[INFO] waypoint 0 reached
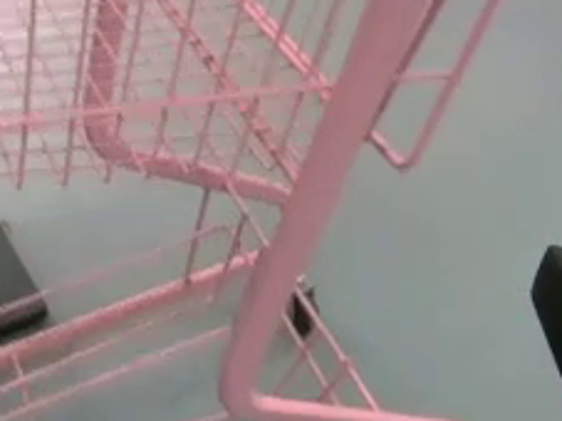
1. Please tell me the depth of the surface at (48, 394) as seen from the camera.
Around 107 cm.
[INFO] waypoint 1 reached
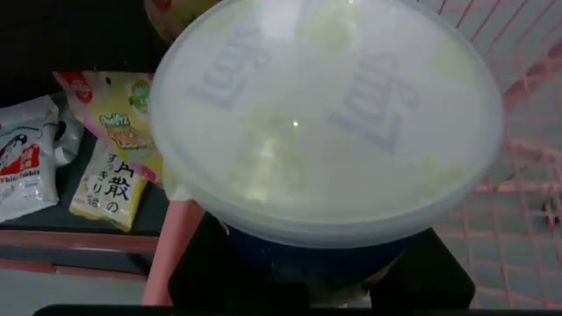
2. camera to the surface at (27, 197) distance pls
Around 51 cm.
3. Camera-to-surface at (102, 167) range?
Around 48 cm.
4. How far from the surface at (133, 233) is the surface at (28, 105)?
Around 35 cm.
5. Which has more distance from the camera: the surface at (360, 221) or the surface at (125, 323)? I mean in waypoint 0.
The surface at (360, 221).
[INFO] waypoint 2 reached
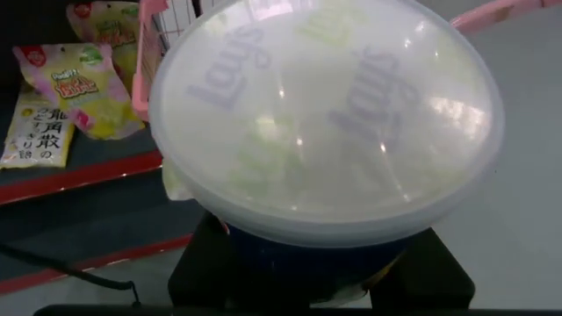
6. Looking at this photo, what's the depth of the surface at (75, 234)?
Around 94 cm.
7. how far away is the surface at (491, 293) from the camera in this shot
Around 98 cm.
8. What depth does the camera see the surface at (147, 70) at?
Around 48 cm.
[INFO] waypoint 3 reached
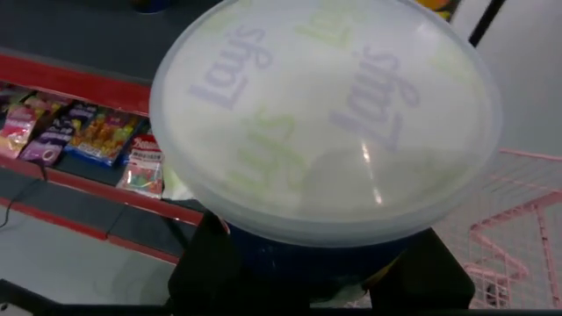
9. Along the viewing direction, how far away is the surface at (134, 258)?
Around 113 cm.
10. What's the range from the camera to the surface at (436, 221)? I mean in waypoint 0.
Around 144 cm.
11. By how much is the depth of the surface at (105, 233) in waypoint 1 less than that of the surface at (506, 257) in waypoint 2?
59 cm.
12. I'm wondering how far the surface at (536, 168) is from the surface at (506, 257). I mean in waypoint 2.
Around 47 cm.
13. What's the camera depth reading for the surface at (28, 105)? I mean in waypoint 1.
Around 55 cm.
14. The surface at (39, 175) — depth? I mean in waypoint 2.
Around 61 cm.
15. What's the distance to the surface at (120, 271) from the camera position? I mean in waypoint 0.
Around 131 cm.
